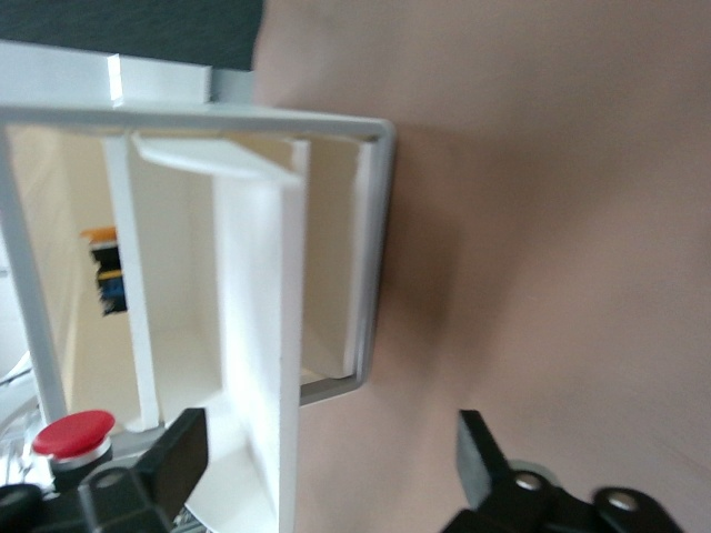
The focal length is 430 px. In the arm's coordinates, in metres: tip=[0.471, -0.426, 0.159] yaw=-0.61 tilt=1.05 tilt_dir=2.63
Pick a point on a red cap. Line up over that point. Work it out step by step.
Red cap: at (72, 432)
Spot straight below the gripper: (590, 350)
Offset right in the image: about -0.148 m
Offset up in the image: about -0.043 m
Image right, in the arm's axes = (cos(yaw), sin(yaw)) = (cos(-0.61), sin(-0.61)) = (0.820, -0.573)
Image up, in the arm's axes = (-sin(yaw), cos(yaw)) = (0.573, 0.820)
Move = offset right * image right + offset up * image up = -0.148 * (0.820, -0.573) + (-0.043) * (0.573, 0.820) = (-0.146, 0.050) m
Target = tip + move = (0.471, -0.426) + (-0.146, 0.050) = (0.325, -0.376) m
Length of the move = sqrt((-0.146)^2 + 0.050^2) = 0.154 m
Lined up before moving (within 0.02 m)? 0.154 >= 0.02, so no
